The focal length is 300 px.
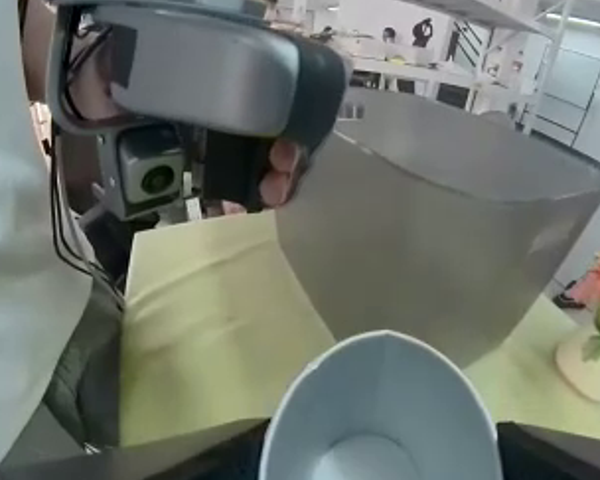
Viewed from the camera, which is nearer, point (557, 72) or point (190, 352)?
point (190, 352)

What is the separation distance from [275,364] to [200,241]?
0.283 meters

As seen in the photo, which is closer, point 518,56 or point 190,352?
point 190,352

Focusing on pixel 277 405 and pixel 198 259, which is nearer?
pixel 277 405

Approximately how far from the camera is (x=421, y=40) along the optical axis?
2.406 metres

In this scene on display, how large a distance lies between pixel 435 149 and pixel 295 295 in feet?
1.054

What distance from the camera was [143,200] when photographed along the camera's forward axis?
0.166 meters

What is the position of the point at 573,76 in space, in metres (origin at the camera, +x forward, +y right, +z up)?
(3.558, 4.586, 3.216)

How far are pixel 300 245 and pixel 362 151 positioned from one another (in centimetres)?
20.9

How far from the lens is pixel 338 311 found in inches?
12.08

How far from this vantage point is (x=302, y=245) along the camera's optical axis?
14.49 inches

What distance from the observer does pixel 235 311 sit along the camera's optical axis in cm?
39.9

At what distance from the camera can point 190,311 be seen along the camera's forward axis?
0.401m

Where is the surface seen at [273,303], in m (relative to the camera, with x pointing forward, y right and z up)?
(0.407, -0.038, -0.085)

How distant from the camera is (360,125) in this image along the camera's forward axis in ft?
1.589

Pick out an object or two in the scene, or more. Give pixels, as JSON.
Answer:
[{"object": "cup", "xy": [379, 473]}]

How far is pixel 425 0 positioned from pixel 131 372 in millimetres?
2204

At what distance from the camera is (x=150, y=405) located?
29.2cm
